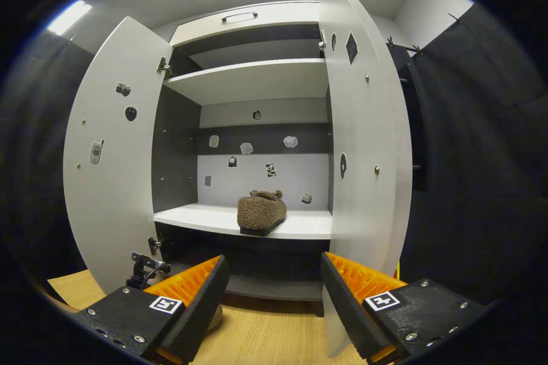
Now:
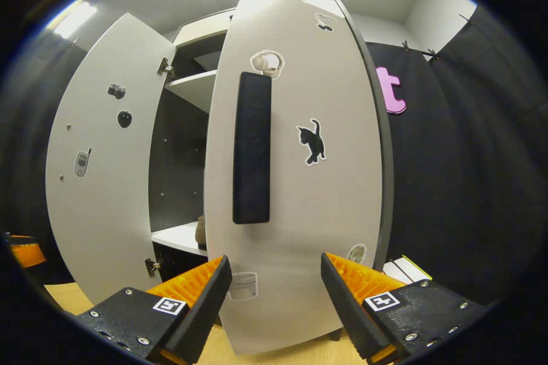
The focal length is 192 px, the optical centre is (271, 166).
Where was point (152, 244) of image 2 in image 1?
[155, 224]
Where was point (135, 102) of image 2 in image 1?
[139, 98]
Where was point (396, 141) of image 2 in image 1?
hidden
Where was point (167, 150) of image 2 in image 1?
[166, 140]
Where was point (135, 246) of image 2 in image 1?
[140, 226]
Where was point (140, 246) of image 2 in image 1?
[143, 226]
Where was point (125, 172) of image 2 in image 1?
[132, 160]
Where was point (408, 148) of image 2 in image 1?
hidden
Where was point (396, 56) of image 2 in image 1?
hidden
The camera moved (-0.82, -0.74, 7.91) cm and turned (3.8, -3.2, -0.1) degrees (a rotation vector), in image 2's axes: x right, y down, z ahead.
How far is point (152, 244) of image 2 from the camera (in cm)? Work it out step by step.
Same point in image 1: (155, 224)
Lens distortion: too large to triangulate
Depth by eye ≈ 38.6 cm
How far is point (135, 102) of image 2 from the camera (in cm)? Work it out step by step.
Same point in image 1: (139, 98)
Lens distortion: too large to triangulate
Depth by eye ≈ 34.7 cm
